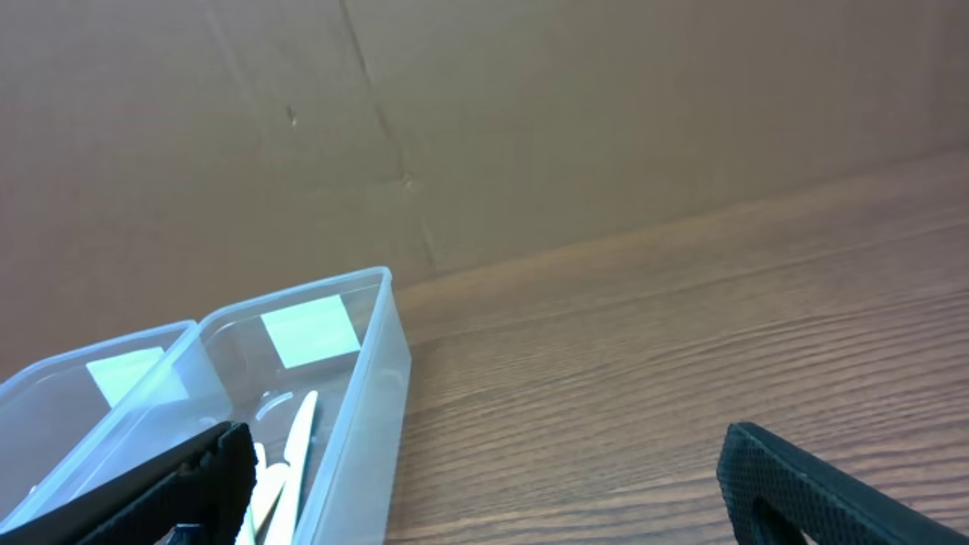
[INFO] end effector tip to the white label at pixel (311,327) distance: 41.2 centimetres
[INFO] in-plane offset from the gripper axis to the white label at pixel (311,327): 16.5 centimetres left, 17.5 centimetres down
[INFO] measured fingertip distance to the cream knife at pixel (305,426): 37.8 centimetres
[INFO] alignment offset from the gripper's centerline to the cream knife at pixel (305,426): 15.4 centimetres left, 22.9 centimetres down
